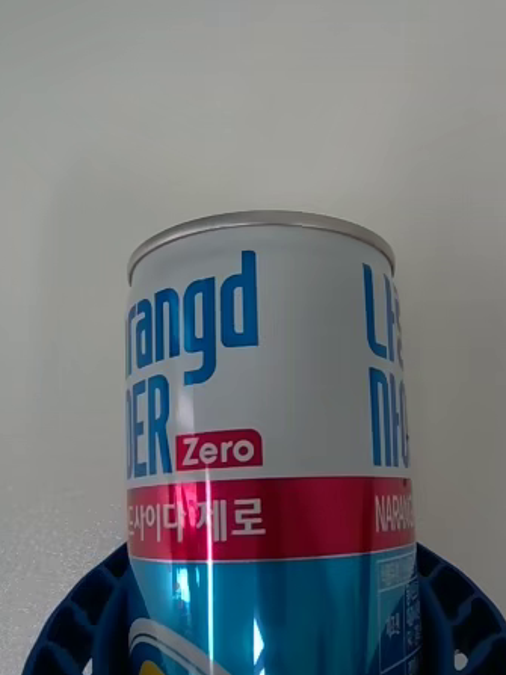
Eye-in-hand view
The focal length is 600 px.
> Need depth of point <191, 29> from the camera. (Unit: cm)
Depth: 17.1 cm.
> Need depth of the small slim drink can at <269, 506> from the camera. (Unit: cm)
Depth: 8.8 cm.
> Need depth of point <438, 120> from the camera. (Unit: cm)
Depth: 16.2 cm.
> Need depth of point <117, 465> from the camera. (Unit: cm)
Depth: 13.7 cm.
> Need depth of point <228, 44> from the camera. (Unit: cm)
Depth: 17.0 cm.
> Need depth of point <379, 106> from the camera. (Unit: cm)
Depth: 16.4 cm.
